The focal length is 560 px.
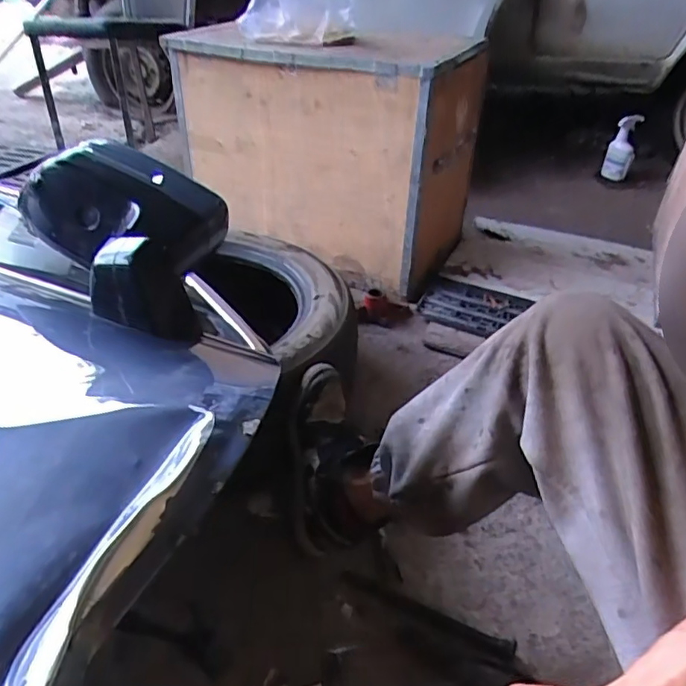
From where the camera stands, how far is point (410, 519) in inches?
26.16

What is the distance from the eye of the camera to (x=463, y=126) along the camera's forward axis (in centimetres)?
131.5

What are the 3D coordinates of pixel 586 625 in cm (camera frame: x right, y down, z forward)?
(32.2, 37.4, 74.3)

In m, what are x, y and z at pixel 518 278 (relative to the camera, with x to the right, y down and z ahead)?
(0.432, -0.159, 1.382)

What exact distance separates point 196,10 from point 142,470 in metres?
2.00

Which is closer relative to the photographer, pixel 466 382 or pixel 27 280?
pixel 466 382

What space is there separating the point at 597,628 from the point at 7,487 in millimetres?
722

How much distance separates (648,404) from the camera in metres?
0.46

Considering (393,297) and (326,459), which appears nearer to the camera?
(326,459)

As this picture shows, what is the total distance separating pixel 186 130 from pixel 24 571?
1250mm

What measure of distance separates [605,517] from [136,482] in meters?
0.38

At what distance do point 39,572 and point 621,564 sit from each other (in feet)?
1.42

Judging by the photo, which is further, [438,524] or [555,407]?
[438,524]

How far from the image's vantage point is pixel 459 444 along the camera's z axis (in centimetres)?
59.8

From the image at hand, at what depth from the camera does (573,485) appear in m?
0.50

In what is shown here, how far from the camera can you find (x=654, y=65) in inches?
70.24

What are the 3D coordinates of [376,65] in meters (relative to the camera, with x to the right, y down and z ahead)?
(0.066, -0.538, 1.092)

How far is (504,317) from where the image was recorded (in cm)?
126.6

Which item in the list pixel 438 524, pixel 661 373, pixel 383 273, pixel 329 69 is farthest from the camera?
pixel 383 273

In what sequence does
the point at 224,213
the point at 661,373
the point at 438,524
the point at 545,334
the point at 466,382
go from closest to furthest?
the point at 661,373 < the point at 545,334 < the point at 466,382 < the point at 438,524 < the point at 224,213

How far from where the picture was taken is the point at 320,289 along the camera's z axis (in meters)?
1.01

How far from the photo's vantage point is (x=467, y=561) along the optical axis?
2.675 feet

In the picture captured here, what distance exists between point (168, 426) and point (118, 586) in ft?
0.47
